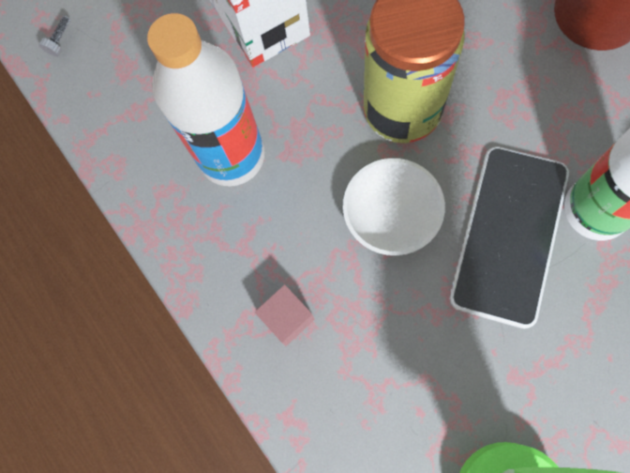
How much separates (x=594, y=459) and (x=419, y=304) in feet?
0.57

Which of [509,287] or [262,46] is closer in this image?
[509,287]

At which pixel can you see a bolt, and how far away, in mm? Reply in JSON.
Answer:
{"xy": [54, 38], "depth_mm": 599}

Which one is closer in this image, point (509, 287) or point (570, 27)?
point (509, 287)

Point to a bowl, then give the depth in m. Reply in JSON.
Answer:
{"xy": [394, 206], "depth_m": 0.548}

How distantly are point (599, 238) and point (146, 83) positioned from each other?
1.368 ft

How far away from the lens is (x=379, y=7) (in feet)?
1.46

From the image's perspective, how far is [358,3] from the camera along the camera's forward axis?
0.60 m

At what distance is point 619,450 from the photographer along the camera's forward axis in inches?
19.45

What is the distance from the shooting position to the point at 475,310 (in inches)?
20.42

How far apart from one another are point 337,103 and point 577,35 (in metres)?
0.22

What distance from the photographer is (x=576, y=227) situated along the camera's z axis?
1.754 feet

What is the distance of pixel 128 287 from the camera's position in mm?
1366

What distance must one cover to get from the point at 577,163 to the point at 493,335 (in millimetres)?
165

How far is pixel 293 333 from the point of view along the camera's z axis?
507mm

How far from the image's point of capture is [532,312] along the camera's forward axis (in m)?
0.52

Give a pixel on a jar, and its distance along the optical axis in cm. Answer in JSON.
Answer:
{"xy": [411, 65], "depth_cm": 43.8}

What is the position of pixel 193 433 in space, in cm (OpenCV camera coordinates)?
(-24.0, 38.8, 128.4)

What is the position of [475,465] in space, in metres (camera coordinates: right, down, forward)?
(0.115, 0.164, 0.467)
